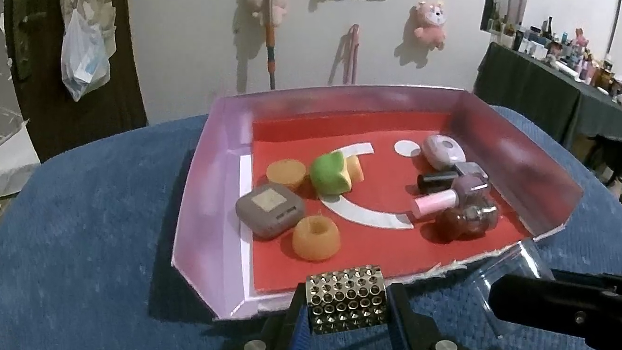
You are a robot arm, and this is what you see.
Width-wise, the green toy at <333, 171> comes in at 5 centimeters.
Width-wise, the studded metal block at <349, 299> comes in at 3 centimeters.
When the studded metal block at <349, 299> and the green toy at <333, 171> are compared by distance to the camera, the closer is the studded metal block.
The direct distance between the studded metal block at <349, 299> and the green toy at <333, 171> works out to 16 centimeters.
